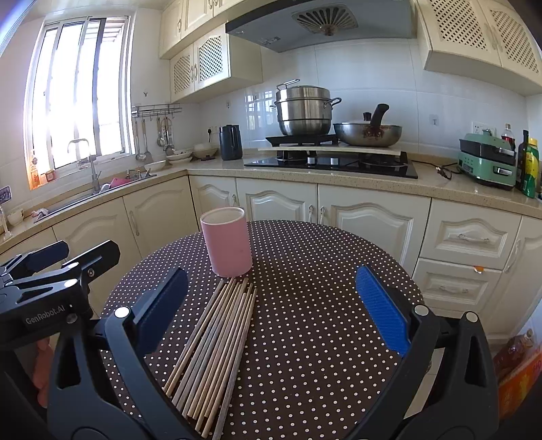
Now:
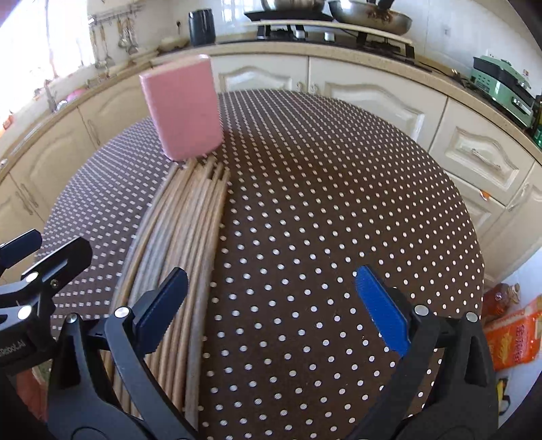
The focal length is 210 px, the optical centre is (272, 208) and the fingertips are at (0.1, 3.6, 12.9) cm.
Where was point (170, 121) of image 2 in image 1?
[220, 253]
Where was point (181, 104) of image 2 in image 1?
[228, 244]
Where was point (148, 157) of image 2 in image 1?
[201, 268]
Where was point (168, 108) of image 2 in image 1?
[219, 245]
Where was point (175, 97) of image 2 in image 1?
[224, 240]
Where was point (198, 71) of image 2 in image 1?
[238, 225]
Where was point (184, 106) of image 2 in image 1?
[229, 245]
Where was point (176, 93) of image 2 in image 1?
[225, 237]
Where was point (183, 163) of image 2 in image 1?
[227, 280]
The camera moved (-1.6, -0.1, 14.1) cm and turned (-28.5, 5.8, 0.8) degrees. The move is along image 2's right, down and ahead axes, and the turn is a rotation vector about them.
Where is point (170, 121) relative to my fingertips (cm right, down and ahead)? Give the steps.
In image 1: (220, 253)
Lens distortion: too large to triangulate
Estimated depth ~ 19.1 cm
Right of the camera ~ -10.9 cm
Down from the camera ~ -9.3 cm
Offset = (right, down, depth) - fingertips = (-10.9, -9.3, 19.1) - (0.1, 3.6, 12.9) = (-11.0, -12.9, 6.2) cm
Between the fingers? no
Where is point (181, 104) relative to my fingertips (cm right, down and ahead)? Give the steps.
In image 1: (228, 244)
Lens distortion: too large to triangulate
Estimated depth ~ 17.9 cm
Right of the camera ~ -9.3 cm
Down from the camera ~ -10.6 cm
Offset = (right, down, depth) - fingertips = (-9.3, -10.6, 17.9) - (0.1, 3.6, 12.9) = (-9.4, -14.2, 5.0) cm
Between the fingers? no
